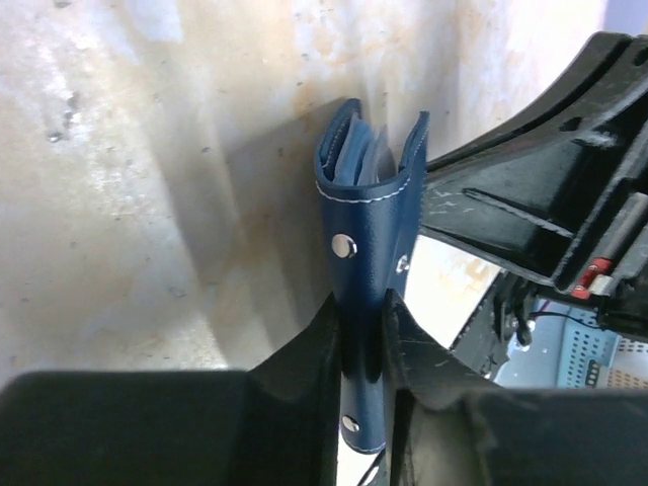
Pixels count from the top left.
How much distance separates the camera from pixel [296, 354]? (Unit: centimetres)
9.1
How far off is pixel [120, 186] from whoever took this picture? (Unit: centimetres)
10.8
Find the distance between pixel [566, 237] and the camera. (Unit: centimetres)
17.3
